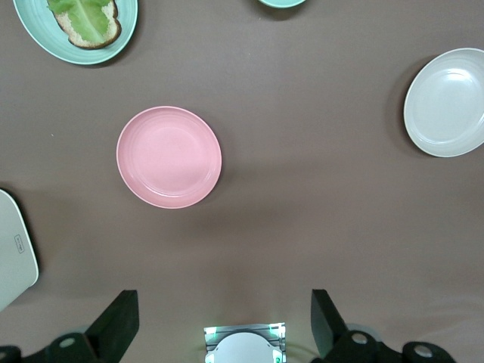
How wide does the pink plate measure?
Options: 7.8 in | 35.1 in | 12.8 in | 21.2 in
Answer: 7.8 in
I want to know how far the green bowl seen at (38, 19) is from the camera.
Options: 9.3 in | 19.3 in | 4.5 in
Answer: 19.3 in
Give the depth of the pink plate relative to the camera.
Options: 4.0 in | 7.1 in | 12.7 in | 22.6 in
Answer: 22.6 in
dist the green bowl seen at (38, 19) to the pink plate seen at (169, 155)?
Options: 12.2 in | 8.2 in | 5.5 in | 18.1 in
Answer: 12.2 in
